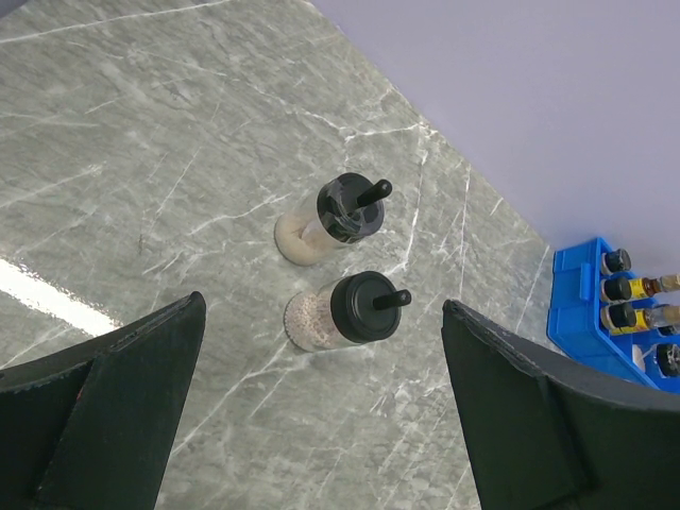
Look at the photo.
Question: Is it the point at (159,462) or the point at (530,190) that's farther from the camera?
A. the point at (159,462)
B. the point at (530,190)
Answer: B.

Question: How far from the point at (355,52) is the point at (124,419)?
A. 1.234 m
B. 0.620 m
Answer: B.

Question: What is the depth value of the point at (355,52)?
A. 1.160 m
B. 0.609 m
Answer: B.

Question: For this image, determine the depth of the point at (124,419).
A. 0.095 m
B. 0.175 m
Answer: A.

